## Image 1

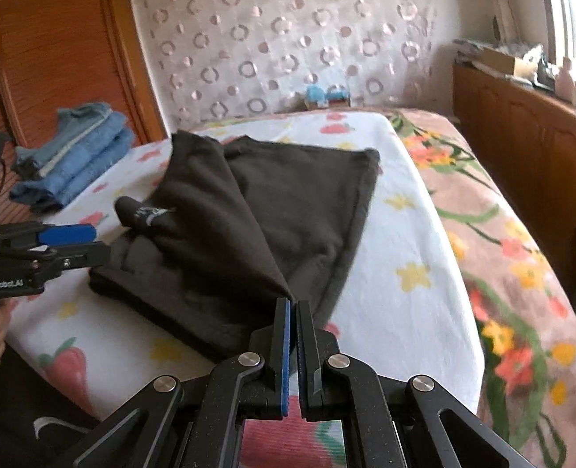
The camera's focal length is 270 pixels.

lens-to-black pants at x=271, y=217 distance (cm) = 22.0
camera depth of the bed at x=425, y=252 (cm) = 16.7
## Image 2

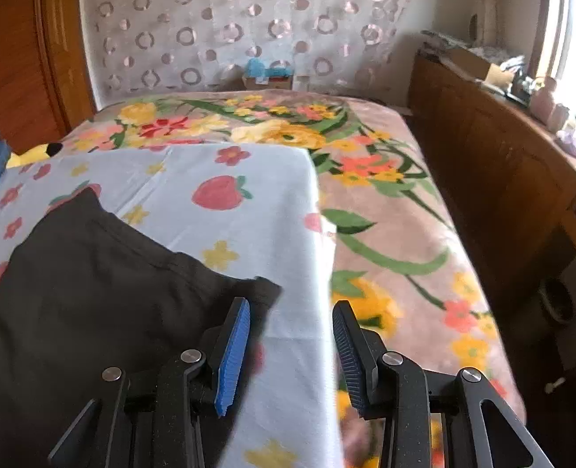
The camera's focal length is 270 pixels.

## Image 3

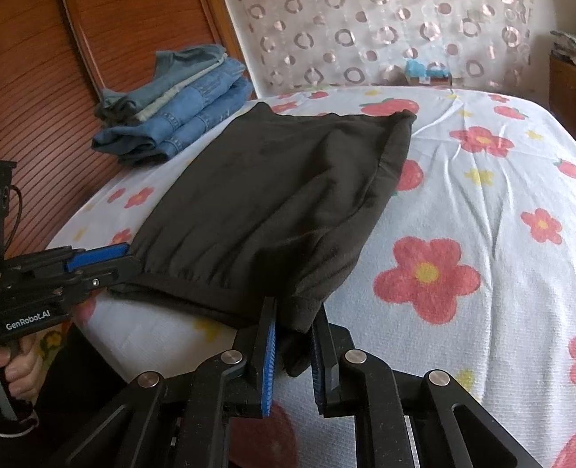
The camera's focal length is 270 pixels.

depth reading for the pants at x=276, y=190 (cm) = 21.1
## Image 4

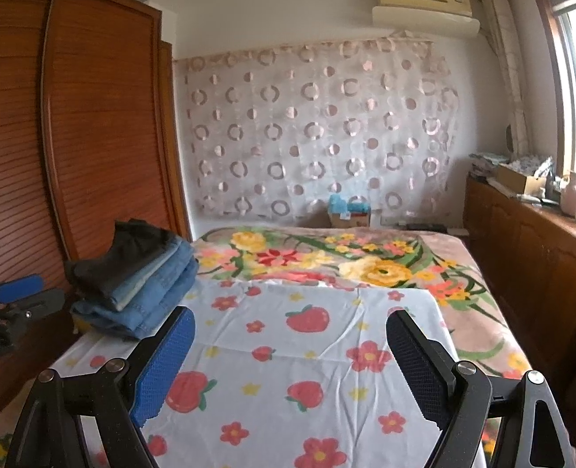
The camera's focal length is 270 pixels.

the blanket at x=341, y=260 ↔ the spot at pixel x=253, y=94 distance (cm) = 153.1
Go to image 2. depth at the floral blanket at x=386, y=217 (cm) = 60.2
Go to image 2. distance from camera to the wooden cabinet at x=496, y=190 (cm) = 91.3
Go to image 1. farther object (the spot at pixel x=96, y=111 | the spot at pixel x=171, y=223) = spot at pixel x=96, y=111
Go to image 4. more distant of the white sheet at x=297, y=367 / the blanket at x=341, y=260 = blanket
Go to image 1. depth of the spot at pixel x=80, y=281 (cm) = 20.4
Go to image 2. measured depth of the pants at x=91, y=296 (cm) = 15.0
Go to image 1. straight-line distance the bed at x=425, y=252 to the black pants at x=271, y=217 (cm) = 12.1
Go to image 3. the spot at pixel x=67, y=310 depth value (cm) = 11.7
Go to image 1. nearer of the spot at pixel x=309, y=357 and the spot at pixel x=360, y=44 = spot at pixel x=309, y=357
